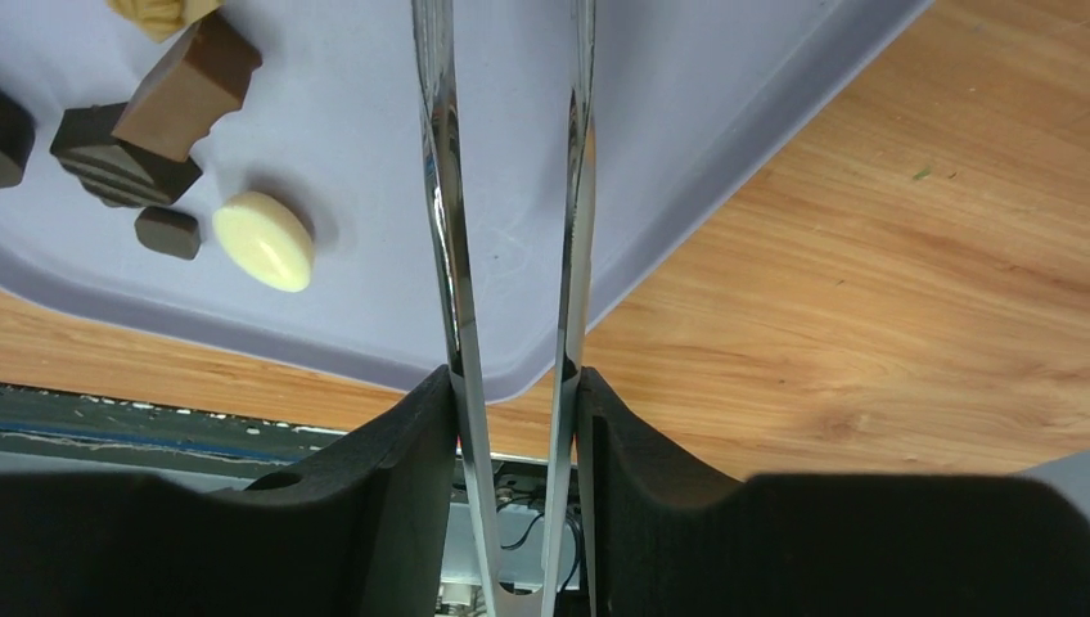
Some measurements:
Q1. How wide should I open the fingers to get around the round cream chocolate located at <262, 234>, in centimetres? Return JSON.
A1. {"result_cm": 3.6}

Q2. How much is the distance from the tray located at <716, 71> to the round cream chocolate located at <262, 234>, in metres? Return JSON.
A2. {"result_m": 0.141}

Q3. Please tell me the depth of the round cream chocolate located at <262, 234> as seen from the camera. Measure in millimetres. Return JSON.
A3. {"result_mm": 172}

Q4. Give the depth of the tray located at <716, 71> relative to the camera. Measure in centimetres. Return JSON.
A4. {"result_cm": 13.8}

